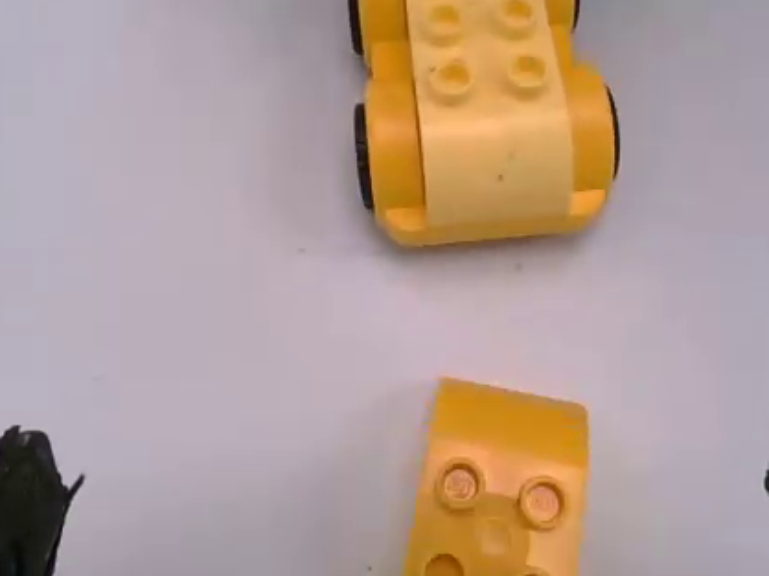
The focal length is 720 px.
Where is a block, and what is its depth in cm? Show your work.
Location: (493, 529)
Edge pixels: (415, 511), (582, 533)
Apparent size = sqrt((582 - 415)^2 + (533 - 511)^2) = 168 px
Actual size: about 3.2 cm
Distance from the camera = focal length * actual size / apparent size = 720 * 3.2 / 168 = 13.7 cm
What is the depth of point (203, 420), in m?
0.167
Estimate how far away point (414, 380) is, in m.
0.169
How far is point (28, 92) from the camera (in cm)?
20.9
